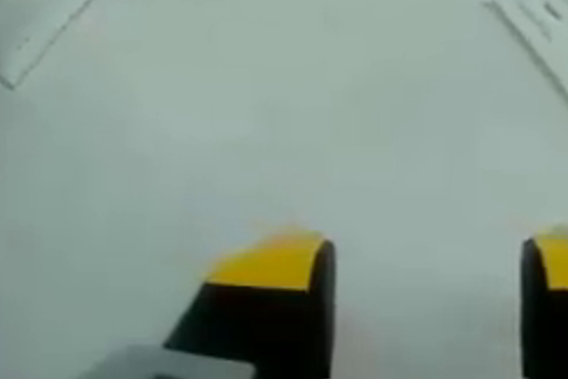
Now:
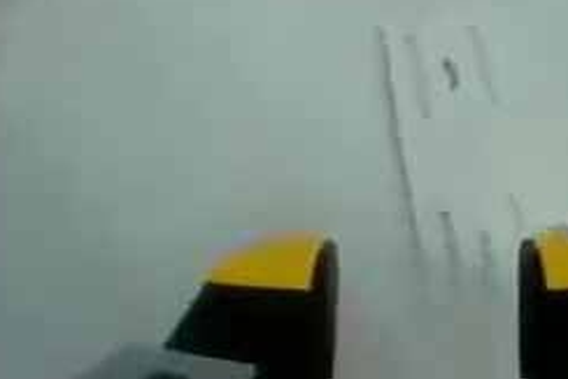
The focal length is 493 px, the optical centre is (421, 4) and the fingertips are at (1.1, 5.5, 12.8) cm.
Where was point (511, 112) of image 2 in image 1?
out of view
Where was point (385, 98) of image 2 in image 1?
[514, 36]
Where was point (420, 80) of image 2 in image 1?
[536, 20]
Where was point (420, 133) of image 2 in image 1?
[551, 50]
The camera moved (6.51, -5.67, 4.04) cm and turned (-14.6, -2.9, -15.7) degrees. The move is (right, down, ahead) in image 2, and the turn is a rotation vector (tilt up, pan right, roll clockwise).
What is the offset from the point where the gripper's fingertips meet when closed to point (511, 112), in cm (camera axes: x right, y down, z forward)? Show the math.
In image 1: out of view, so can't triangulate
Depth ≈ 16.5 cm
Right of the camera = (x − centre x) × depth ÷ focal length = (511 − 421) × 16.5 ÷ 493 = 3.0 cm
Down from the camera = (y − centre y) × depth ÷ focal length = (112 − 4) × 16.5 ÷ 493 = 3.6 cm
From the fingertips = (right, down, depth) − fingertips = (3.0, 3.6, 16.5) − (1.1, 5.5, 12.8) = (1.9, -1.9, 3.7) cm
Between the fingers? no
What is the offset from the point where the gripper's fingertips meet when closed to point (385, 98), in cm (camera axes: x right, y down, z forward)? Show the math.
In image 1: (514, 36)
Lens distortion: small
Without the rotation = (514, 36) rotated by (14.6, 2.9, 15.7) degrees = (546, -61)
Disparity in x = 546 − 385 = 161 px
Pixels from centre = 546 − 421 = 125 px
Depth = (focal length × move right − pixels from centre × move ahead) ÷ disparity = (493 × 6.51 − 125 × 4.04) ÷ 161 = (3209.43 − 505) ÷ 161 = 2704.43 ÷ 161 = 16.8 cm
Right of the camera = (x − centre x) × depth ÷ focal length = (385 − 421) × 16.8 ÷ 493 = -1.2 cm
Down from the camera = (y − centre y) × depth ÷ focal length = (98 − 4) × 16.8 ÷ 493 = 3.2 cm
From the fingertips = (right, down, depth) − fingertips = (-1.2, 3.2, 16.8) − (1.1, 5.5, 12.8) = (-2.3, -2.3, 4.0) cm
Between the fingers? no
